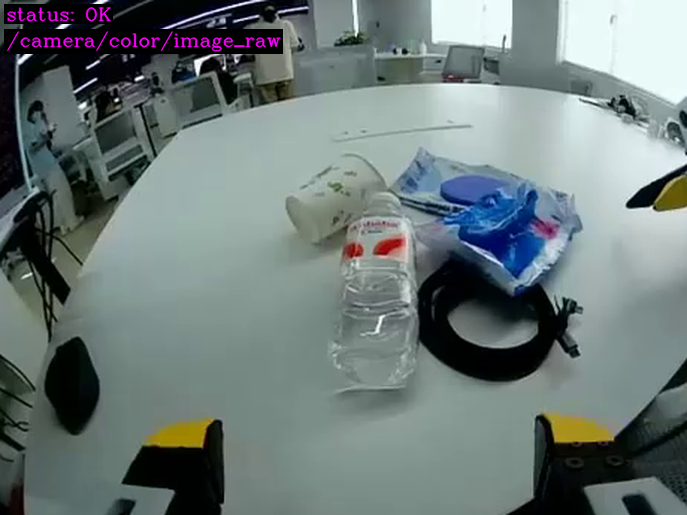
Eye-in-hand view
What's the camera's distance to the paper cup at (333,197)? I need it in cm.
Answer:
28.5
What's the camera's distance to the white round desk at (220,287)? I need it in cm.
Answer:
28.2
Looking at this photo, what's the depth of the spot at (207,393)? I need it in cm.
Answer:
19.6
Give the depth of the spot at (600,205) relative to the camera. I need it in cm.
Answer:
32.3
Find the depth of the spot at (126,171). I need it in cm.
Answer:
226.4
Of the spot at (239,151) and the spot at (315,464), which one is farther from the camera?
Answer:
spot at (239,151)
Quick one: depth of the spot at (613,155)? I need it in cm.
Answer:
47.5
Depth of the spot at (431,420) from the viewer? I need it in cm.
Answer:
16.4
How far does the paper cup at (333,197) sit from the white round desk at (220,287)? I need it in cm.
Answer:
13.5
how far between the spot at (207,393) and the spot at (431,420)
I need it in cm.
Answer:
15.4
